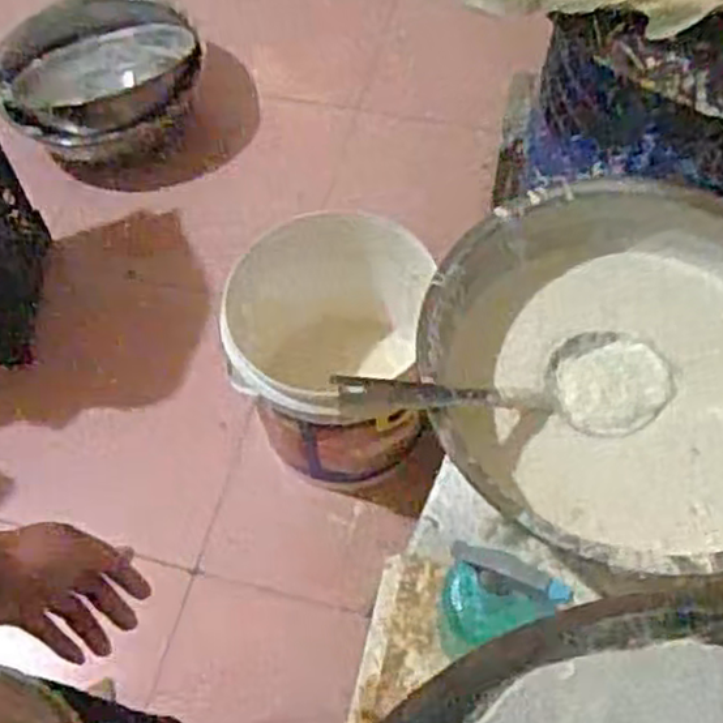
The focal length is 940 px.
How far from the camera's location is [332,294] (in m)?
1.553

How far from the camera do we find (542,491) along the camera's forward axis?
0.866 meters

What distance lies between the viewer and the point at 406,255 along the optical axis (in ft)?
4.890

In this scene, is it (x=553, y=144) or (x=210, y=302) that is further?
(x=210, y=302)

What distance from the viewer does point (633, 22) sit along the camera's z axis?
2.946 feet

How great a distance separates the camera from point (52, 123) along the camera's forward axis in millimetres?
1768

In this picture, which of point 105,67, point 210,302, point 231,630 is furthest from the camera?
point 105,67

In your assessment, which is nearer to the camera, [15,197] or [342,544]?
[342,544]

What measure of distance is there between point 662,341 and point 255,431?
795mm

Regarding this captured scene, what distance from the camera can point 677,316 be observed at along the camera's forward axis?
935mm

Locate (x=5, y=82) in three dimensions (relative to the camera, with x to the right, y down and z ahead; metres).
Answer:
(-0.664, -0.520, 1.740)

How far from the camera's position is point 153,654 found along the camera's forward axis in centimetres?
140.8

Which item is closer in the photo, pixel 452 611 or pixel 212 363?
pixel 452 611

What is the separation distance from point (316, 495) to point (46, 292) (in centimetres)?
64.6

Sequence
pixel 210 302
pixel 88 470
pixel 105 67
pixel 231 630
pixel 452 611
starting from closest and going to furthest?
pixel 452 611
pixel 231 630
pixel 88 470
pixel 210 302
pixel 105 67

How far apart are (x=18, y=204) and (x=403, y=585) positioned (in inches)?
45.03

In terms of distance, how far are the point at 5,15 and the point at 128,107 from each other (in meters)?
0.463

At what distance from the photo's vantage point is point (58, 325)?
5.624 feet

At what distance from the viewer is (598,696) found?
0.526m

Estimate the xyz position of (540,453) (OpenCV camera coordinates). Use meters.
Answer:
(0.167, 0.086, 0.886)

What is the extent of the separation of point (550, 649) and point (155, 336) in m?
1.275

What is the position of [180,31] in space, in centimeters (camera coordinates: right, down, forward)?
(-37.1, -67.5, 191.6)

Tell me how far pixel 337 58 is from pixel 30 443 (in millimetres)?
1076
